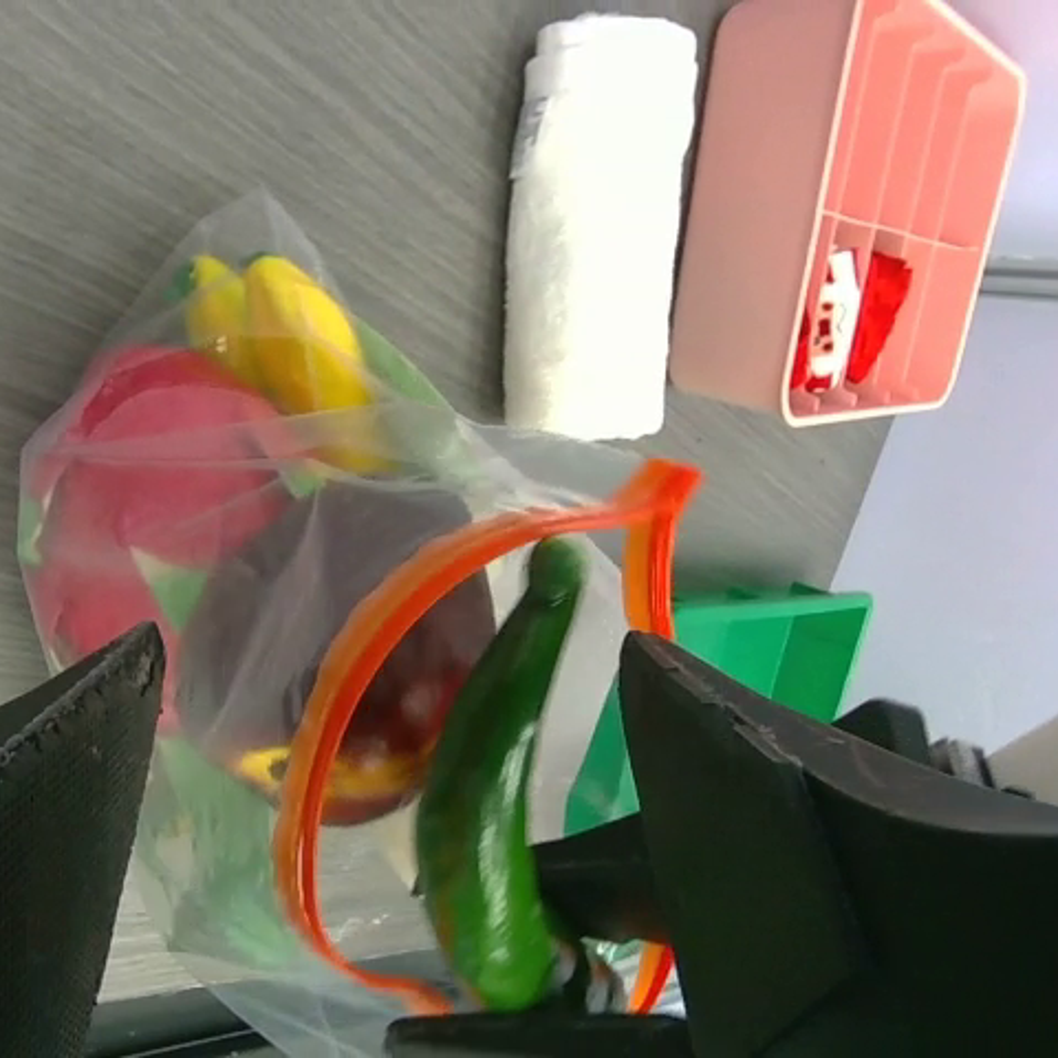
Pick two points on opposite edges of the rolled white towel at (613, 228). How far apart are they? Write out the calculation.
Physical span ≈ 7.8 cm
Edges: (510, 217), (676, 235)
Span in pixels = √((676 - 510)² + (235 - 217)²) = 167 px
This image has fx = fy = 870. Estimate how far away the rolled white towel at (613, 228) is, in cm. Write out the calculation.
Depth = focal length × physical span / span in pixels = 870 × 7.8 / 167 = 40.6 cm
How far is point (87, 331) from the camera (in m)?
0.288
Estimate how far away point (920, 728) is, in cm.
17.2
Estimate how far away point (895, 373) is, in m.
0.635
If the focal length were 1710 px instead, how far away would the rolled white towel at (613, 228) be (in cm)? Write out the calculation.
Depth = focal length × physical span / span in pixels = 1710 × 7.8 / 167 = 79.9 cm
